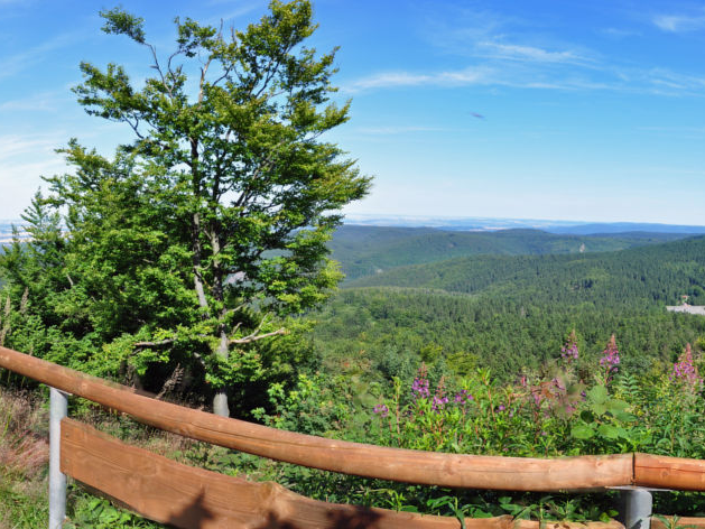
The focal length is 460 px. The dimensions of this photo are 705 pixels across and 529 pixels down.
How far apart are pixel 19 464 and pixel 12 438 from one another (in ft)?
0.62

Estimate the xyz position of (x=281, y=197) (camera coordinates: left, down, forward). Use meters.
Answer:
(2.32, -2.19, 15.18)

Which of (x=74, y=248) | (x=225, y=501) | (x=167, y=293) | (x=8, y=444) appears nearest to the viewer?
(x=225, y=501)

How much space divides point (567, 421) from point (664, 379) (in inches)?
60.3

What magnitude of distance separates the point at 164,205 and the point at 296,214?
3915 millimetres

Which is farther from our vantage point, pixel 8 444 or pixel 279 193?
pixel 279 193

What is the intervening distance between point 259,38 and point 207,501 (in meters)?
15.0

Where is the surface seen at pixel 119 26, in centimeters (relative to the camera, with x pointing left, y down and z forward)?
(721, -737, 1435)

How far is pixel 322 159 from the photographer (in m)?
15.8

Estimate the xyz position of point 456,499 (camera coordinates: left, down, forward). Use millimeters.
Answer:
(-404, 910, 1787)

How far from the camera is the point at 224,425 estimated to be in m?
1.48

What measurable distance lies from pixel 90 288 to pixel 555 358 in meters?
18.1

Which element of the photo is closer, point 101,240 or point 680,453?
point 680,453

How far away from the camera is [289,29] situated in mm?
14180

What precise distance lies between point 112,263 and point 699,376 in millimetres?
14803

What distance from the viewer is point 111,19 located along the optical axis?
1405 centimetres

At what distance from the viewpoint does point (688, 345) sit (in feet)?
11.6

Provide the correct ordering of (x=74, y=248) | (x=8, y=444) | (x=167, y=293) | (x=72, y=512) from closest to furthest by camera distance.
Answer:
(x=72, y=512) < (x=8, y=444) < (x=167, y=293) < (x=74, y=248)

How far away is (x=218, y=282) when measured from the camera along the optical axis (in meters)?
15.9

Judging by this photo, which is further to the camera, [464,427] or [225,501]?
[464,427]

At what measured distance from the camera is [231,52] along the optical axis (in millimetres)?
14649

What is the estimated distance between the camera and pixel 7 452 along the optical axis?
245 cm

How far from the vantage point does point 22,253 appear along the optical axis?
18.5 meters
